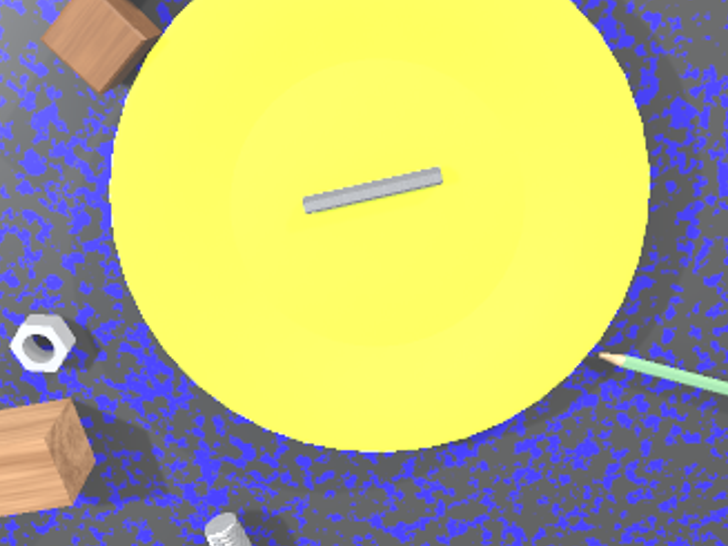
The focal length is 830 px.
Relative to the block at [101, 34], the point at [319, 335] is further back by 3.0 inches.
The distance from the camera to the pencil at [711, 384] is 16.8 inches.
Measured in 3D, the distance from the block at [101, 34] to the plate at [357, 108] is 4.4 inches.
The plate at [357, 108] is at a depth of 15.0 inches.
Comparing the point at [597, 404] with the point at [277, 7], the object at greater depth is the point at [597, 404].
